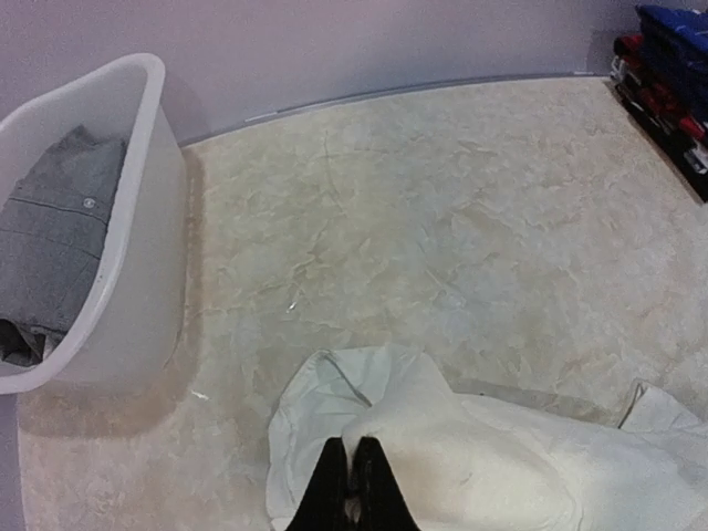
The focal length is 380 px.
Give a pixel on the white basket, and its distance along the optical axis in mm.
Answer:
(144, 277), 253 mm

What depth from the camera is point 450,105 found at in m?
0.441

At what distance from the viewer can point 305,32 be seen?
380 mm

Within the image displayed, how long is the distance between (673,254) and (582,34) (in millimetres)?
352

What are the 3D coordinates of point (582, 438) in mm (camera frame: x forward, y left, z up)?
(216, -167, -129)

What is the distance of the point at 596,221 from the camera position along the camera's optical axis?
352 millimetres

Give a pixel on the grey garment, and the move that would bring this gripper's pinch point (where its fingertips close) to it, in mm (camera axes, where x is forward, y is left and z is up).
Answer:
[55, 232], offset (169, 261, 76)

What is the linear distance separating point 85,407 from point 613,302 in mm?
539

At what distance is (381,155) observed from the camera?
0.408 m

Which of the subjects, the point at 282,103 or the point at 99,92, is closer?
the point at 99,92

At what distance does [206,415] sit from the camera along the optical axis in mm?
292

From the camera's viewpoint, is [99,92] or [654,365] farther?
[99,92]

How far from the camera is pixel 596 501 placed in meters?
0.181

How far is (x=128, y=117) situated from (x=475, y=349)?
17.42 inches

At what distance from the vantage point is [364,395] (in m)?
0.285

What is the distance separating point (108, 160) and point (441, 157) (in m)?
0.378

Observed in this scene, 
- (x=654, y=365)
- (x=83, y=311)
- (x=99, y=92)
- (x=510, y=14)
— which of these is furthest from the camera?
(x=510, y=14)

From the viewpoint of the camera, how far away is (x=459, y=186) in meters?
0.382

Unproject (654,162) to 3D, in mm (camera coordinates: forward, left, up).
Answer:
(387, -414, 133)
